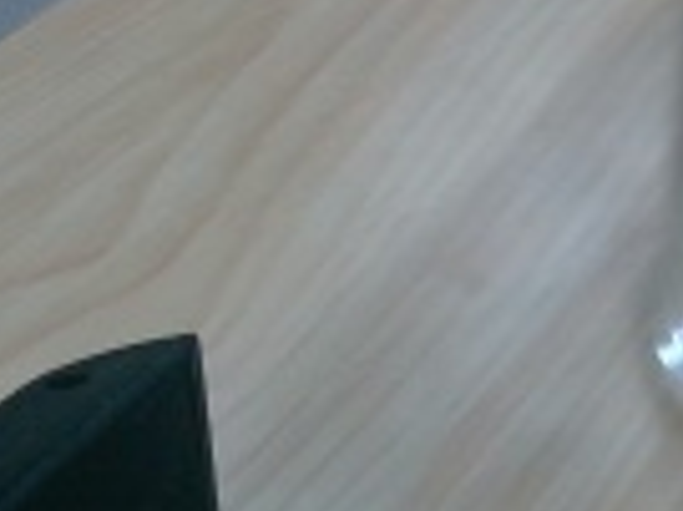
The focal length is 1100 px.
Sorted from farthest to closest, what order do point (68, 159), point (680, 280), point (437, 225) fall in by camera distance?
1. point (68, 159)
2. point (437, 225)
3. point (680, 280)

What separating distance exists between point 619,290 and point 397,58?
7.1 centimetres

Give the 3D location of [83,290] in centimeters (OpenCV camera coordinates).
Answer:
(-4.4, 0.7, 21.3)

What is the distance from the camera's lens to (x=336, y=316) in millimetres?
202

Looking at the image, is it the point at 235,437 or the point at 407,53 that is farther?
the point at 407,53

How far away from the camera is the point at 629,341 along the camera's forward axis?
0.189 metres

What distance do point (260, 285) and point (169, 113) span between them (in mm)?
46

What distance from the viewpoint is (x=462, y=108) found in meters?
0.224

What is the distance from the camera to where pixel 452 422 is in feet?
0.612

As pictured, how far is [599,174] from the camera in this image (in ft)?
0.690

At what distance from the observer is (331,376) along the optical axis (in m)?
0.195

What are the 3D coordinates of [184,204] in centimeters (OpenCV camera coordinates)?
(-2.7, -0.9, 22.0)

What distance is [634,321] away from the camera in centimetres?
19.1

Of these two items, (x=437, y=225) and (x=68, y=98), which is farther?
(x=68, y=98)

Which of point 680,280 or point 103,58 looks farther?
point 103,58

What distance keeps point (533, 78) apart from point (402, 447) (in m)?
0.085

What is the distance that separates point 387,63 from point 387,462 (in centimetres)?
8.8

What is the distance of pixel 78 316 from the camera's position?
21.0 cm

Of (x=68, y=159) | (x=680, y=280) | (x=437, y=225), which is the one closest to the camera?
(x=680, y=280)

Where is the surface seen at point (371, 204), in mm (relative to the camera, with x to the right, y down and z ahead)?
(6, -9, 214)

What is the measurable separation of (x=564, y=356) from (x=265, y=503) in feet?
0.182

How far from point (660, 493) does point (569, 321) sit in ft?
0.119

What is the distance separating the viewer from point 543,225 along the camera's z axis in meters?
0.206
